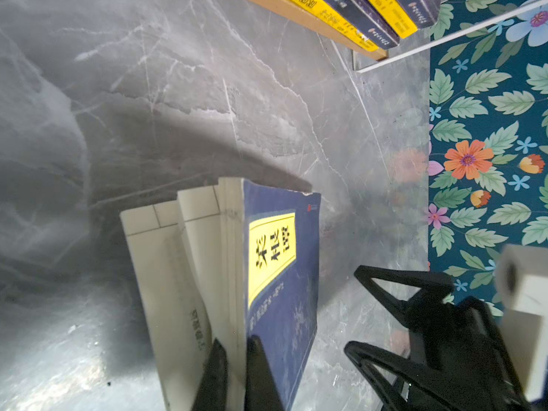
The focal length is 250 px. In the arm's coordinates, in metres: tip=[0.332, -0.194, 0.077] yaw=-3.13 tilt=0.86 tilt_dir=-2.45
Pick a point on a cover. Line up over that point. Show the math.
Cover: at (282, 239)
Where the gripper would land: (162, 309)
Offset right in the picture: about 0.043 m
Offset up in the picture: about 0.036 m
Picture right, in the arm's axes = (cos(yaw), sin(yaw)) = (cos(-3.13), sin(-3.13)) = (-1.000, -0.012)
Picture up, in the arm's axes = (-sin(yaw), cos(yaw)) = (0.012, -1.000)
Move = offset right * picture right + offset up * picture up = 0.043 * (-1.000, -0.012) + 0.036 * (0.012, -1.000) = (-0.043, -0.037) m
Target = tip + move = (0.332, -0.194) + (-0.043, -0.037) = (0.289, -0.231) m
Distance to move = sqrt((-0.043)^2 + (-0.037)^2) = 0.057 m
Lined up to begin with (within 0.02 m)? 0.057 >= 0.02, so no
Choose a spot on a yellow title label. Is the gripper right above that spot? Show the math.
Yellow title label: at (387, 6)
Where the gripper would land: (162, 309)
Offset right in the picture: about 0.128 m
Offset up in the picture: about 0.188 m
Picture right, in the arm's axes = (cos(yaw), sin(yaw)) = (cos(-3.13), sin(-3.13)) = (-1.000, -0.012)
Picture up, in the arm's axes = (-sin(yaw), cos(yaw)) = (0.012, -1.000)
Move = offset right * picture right + offset up * picture up = 0.128 * (-1.000, -0.012) + 0.188 * (0.012, -1.000) = (-0.126, -0.190) m
Target = tip + move = (0.332, -0.194) + (-0.126, -0.190) = (0.206, -0.384) m
Distance to move = sqrt((-0.126)^2 + (-0.190)^2) = 0.228 m
Lined up (within 0.02 m)? 0.228 >= 0.02, so no
